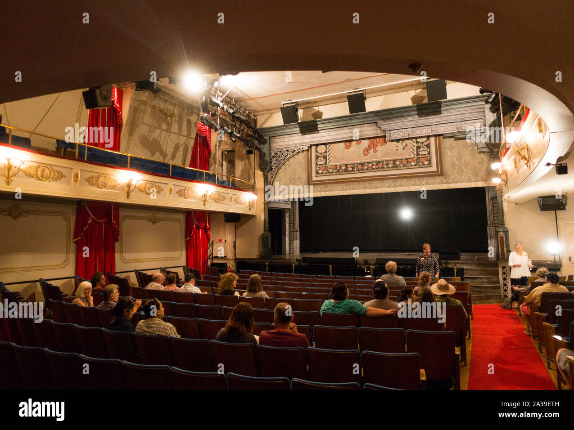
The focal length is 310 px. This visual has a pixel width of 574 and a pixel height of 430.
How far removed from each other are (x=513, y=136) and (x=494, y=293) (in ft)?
14.7

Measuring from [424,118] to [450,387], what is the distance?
966cm

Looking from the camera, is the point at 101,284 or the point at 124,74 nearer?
the point at 124,74

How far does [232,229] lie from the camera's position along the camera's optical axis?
13289mm

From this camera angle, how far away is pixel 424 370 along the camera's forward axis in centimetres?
261

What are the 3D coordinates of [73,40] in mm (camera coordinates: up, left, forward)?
(1197, 1467, 2112)

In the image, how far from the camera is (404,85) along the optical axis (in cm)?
1080

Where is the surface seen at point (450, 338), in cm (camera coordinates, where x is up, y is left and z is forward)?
(-100, -133, 248)

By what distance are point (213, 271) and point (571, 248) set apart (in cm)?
995

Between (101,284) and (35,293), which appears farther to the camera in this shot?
(35,293)

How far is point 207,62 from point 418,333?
278 cm

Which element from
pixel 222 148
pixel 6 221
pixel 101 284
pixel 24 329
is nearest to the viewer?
pixel 24 329

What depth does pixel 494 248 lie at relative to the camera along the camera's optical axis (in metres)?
10.7

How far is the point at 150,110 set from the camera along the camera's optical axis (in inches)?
409

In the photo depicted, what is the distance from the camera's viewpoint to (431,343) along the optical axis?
254 centimetres

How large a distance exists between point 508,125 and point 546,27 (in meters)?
8.95

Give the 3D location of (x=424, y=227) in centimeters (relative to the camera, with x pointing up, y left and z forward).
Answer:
(-57, -635, 1412)

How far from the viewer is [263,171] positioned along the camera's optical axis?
42.3ft

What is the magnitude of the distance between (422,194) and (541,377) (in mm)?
11651

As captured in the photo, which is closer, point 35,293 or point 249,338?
point 249,338

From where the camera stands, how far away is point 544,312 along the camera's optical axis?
161 inches

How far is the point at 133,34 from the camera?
2.04 meters

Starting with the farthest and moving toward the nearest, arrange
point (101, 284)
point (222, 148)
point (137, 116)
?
point (222, 148), point (137, 116), point (101, 284)
